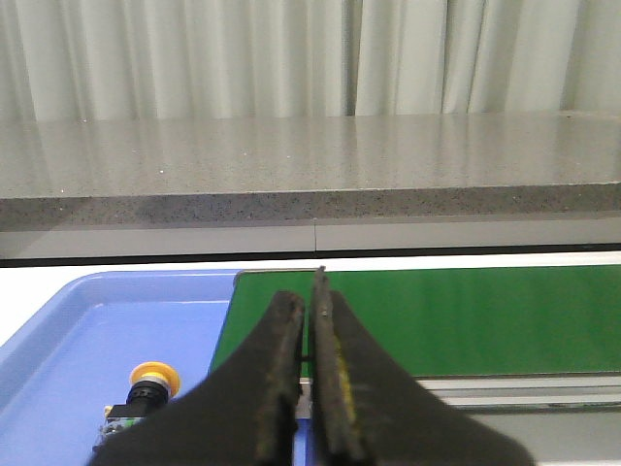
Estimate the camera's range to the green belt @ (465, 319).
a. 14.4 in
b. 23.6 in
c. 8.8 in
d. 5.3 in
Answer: a
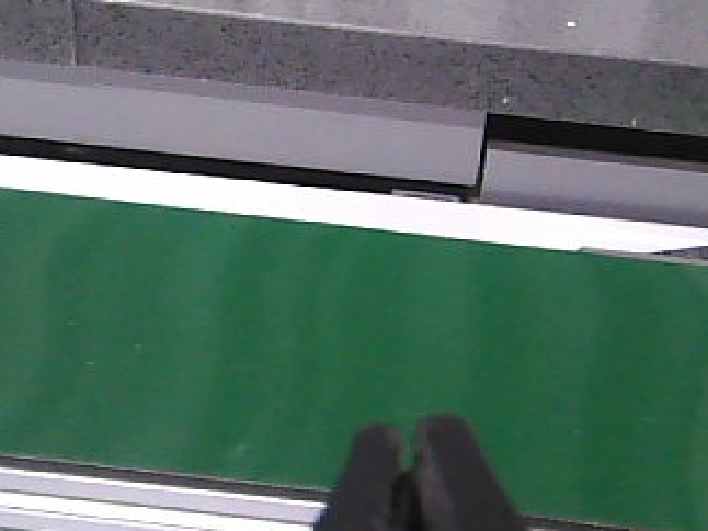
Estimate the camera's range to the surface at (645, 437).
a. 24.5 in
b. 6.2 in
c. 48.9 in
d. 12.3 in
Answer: d
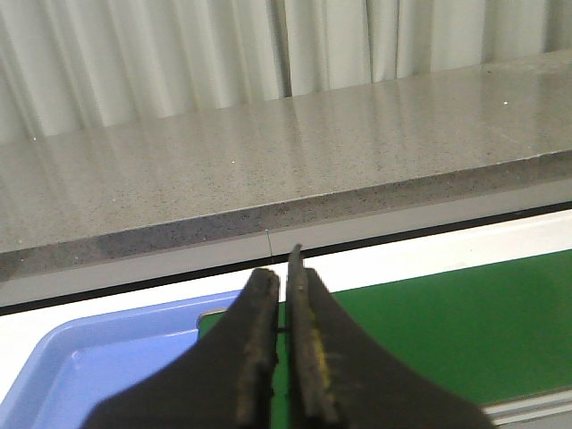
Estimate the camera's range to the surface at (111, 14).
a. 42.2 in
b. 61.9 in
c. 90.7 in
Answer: a
